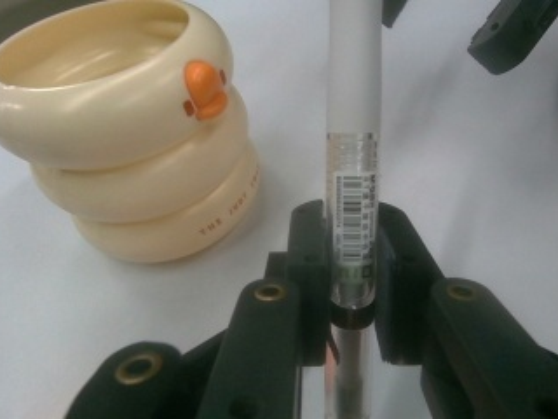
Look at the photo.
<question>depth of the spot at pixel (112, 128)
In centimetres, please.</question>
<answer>13.4 centimeters</answer>
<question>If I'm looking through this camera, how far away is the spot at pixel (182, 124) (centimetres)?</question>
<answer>14.4 centimeters</answer>
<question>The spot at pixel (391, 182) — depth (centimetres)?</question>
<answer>21.2 centimeters</answer>
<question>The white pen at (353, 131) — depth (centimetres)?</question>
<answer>7.9 centimeters</answer>
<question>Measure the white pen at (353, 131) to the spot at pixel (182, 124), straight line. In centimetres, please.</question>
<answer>8.4 centimeters</answer>
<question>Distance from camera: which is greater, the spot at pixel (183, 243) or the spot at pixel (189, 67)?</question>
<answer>the spot at pixel (183, 243)</answer>
